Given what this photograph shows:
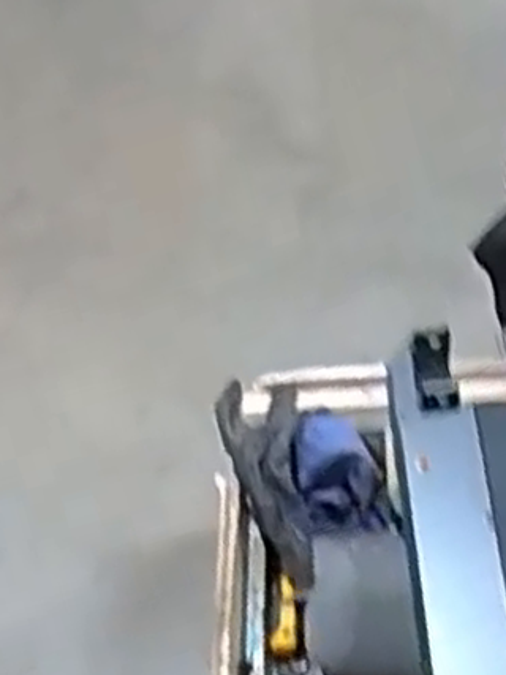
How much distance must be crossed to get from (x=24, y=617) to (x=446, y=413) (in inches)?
47.36

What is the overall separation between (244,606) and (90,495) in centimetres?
91.3

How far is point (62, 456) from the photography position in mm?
1830

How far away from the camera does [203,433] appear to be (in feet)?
5.79

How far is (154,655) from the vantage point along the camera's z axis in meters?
1.52

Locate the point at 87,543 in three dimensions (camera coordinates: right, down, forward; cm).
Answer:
(-23.7, 29.6, 171.8)

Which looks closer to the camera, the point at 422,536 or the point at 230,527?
the point at 422,536

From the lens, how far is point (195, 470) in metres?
1.72

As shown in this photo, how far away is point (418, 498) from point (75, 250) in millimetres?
1551

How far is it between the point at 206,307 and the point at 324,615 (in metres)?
1.33

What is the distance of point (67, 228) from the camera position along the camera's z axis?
2.06 meters

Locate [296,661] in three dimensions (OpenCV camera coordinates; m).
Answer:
(0.032, 0.243, 0.873)

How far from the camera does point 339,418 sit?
93.7cm

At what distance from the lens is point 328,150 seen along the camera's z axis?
6.954ft

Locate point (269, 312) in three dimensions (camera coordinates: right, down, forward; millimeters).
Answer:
(27, -37, 1828)

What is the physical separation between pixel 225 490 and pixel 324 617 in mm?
359

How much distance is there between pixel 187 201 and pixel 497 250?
41.36 inches

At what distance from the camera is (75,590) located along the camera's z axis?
5.474 ft

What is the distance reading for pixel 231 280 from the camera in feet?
6.24
